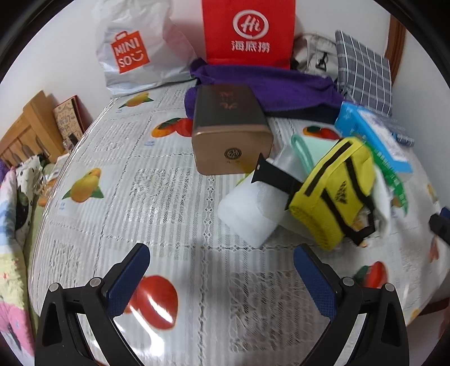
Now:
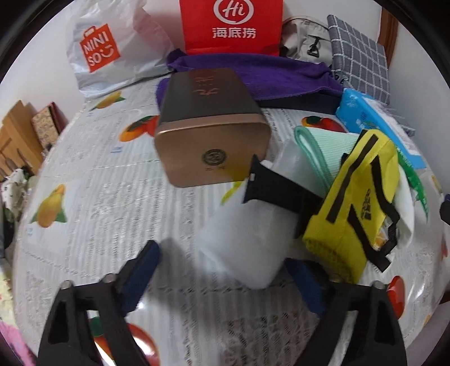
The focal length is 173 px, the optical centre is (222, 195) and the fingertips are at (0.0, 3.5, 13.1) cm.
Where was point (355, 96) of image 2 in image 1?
[350, 109]
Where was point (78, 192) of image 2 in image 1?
[115, 175]
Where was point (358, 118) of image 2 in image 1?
[352, 128]
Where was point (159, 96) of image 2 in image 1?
[186, 102]
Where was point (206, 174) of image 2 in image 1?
[226, 165]
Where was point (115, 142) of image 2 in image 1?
[148, 137]
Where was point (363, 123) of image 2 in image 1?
[353, 133]
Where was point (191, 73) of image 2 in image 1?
[216, 87]
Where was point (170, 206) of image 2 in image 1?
[196, 187]
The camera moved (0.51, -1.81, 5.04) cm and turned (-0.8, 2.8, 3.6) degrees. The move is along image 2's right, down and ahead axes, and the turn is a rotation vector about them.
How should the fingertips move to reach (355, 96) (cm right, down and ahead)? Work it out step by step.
In image 1: (350, 109)
Lens distortion: too large to triangulate
Estimated depth ~ 16.1 cm
Right of the camera ~ 18.9 cm
Down from the camera ~ -14.1 cm
From the fingertips = (right, down, depth) - fingertips = (18.9, -14.1, 16.1) - (0.0, 3.5, 13.1) = (18.9, -17.6, 3.0) cm
Between the fingers? no
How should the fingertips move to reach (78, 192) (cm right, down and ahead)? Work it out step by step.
In image 1: (115, 175)
Lens distortion: too large to triangulate
Estimated depth ~ 14.8 cm
Right of the camera ~ -16.5 cm
Down from the camera ~ -0.3 cm
From the fingertips = (right, down, depth) - fingertips = (-16.5, -0.3, 14.8) - (0.0, 3.5, 13.1) = (-16.5, -3.8, 1.7) cm
Between the fingers? no
